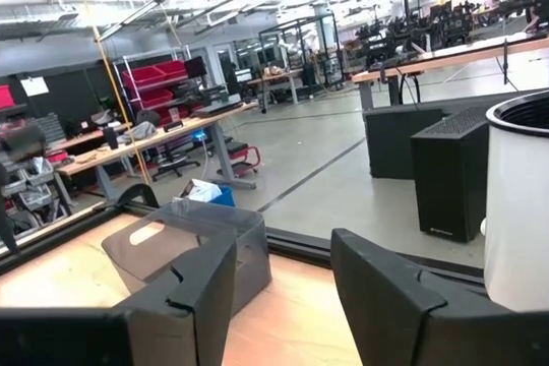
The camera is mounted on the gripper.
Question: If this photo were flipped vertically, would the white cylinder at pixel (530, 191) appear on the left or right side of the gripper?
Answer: Right

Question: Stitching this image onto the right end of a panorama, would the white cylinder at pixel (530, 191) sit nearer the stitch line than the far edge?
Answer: No

